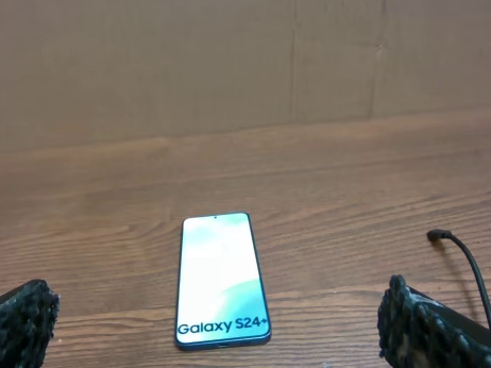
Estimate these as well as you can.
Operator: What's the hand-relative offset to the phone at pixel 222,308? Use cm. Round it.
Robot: Approximately 0cm right, 15cm down and 13cm forward.
